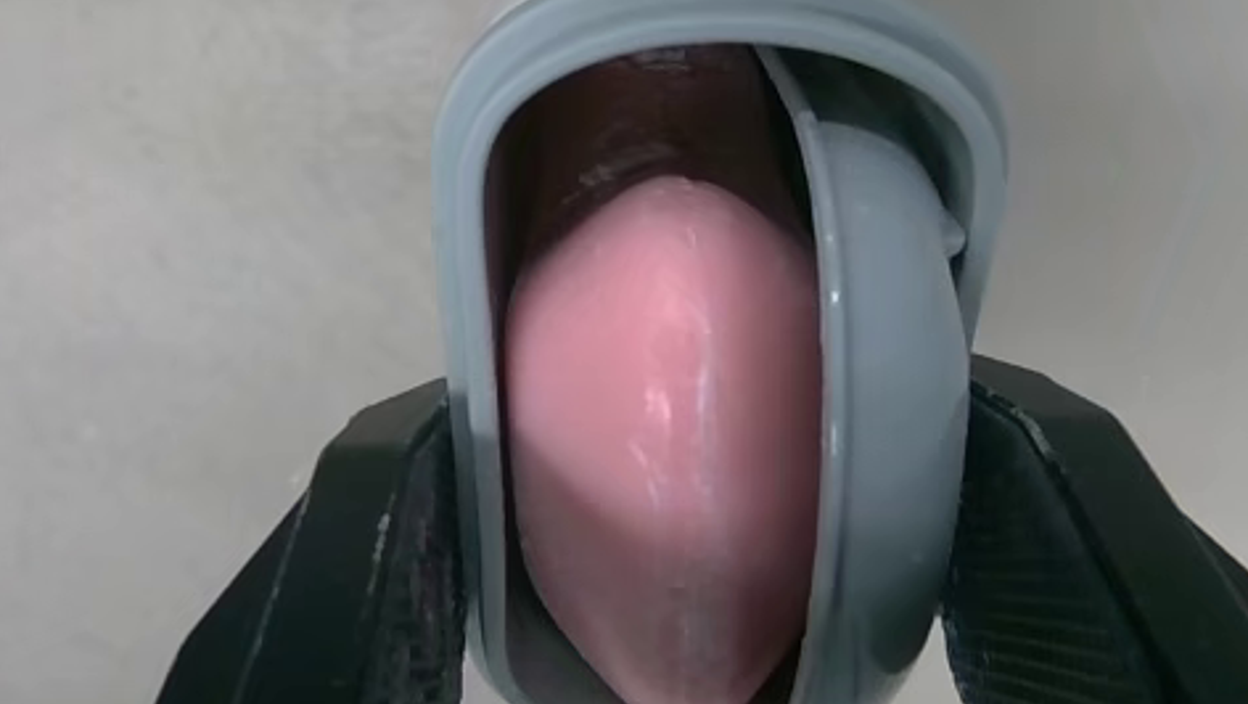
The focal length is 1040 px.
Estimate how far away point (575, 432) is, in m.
0.071
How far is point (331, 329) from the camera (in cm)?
16.3
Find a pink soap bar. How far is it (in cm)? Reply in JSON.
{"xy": [662, 324], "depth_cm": 6.8}
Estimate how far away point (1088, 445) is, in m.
0.070
